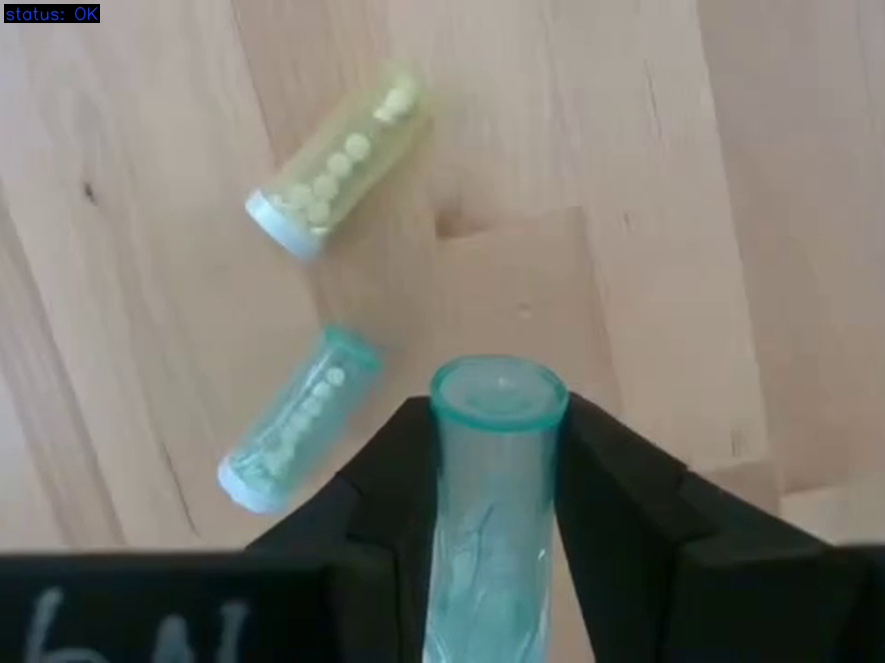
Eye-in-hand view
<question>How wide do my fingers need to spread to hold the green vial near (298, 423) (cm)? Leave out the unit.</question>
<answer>2.5</answer>
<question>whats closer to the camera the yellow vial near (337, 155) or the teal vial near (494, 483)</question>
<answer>teal vial</answer>
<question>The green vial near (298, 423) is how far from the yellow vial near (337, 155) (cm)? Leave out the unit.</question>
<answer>9.3</answer>
